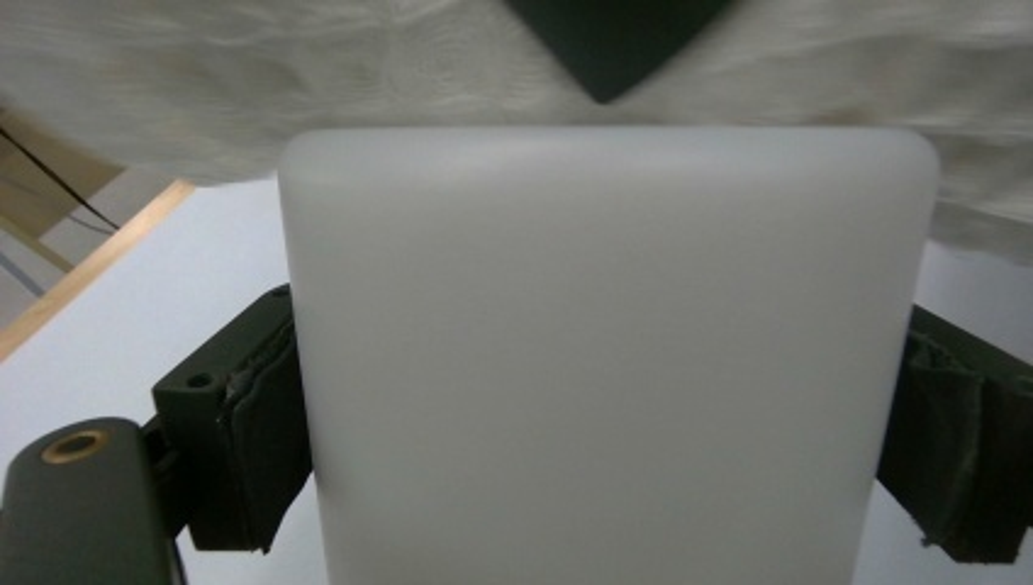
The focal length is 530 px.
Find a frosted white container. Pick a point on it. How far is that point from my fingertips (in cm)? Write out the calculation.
Where the fingertips would meet: at (561, 327), depth ~ 11.4 cm
Frosted white container: at (602, 366), depth ~ 6.0 cm
Forward = object depth - fingertip depth = 6.0 - 11.4 = -5.4 cm
Right of the fingertips ~ 0.0 cm
Down from the fingertips ~ 0.1 cm
Straight-line distance = sqrt(forward**2 + right**2 + down**2) = sqrt((-5.4)**2 + 0.0**2 + 0.1**2) = 5.4 cm
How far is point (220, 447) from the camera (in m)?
0.066
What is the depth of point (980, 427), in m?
0.065
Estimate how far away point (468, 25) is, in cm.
6.2
